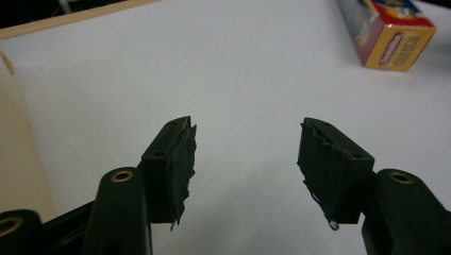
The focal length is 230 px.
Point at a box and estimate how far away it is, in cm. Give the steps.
Position in the image: (391, 31)
Edges: (351, 35), (432, 35)
Size in pixels = 432 − 351 = 81 px
Actual size ≈ 9.3 cm
Distance = focal length × actual size ÷ size in pixels = 230 × 9.3 ÷ 81 = 26.4 cm
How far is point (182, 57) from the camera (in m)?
0.29
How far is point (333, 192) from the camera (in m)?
0.08
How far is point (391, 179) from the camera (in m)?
0.07
